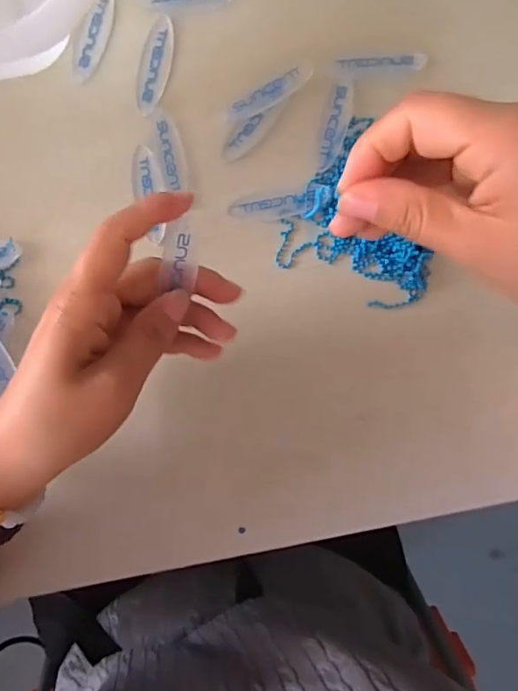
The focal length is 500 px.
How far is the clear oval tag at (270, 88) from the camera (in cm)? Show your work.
Edge pixels: (228, 117), (313, 71)
Real size: about 5.5 cm
Size in the image = sqrt((313 - 228)^2 + (117 - 71)^2) = 97 px
Distance = focal length * real size / size in the image = 500 * 5.5 / 97 = 28.4 cm
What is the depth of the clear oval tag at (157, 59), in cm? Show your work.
Edge pixels: (166, 15), (143, 115)
Real size: about 5.9 cm
Size in the image = sqrt((166 - 143)^2 + (115 - 15)^2) = 103 px
Distance = focal length * real size / size in the image = 500 * 5.9 / 103 = 28.6 cm
